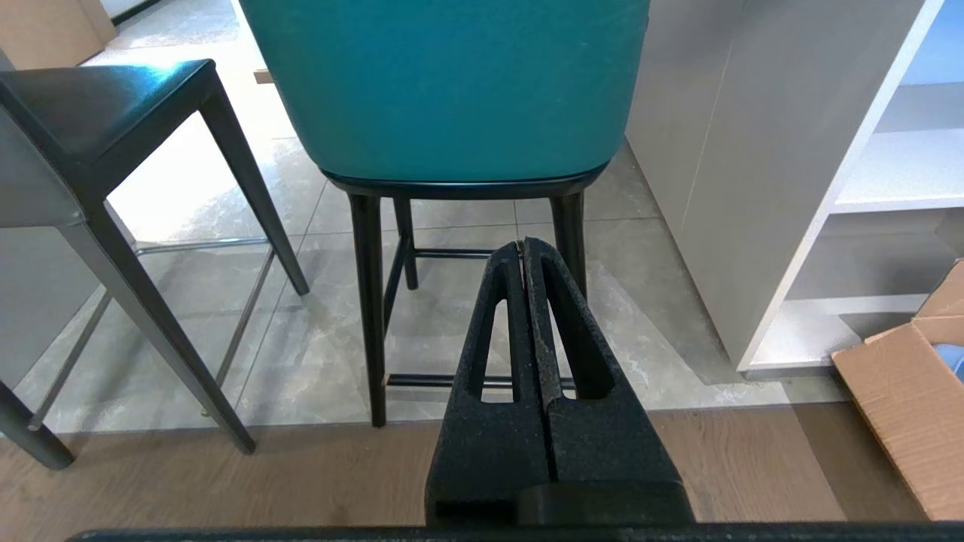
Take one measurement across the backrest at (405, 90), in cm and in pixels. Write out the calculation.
Physical size ≈ 35.7 cm
Edge pixels: (279, 90), (632, 90)
Size in the image = 632 − 279 = 353 px
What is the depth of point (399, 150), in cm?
51.4
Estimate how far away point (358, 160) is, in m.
0.533
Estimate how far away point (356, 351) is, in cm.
108.5
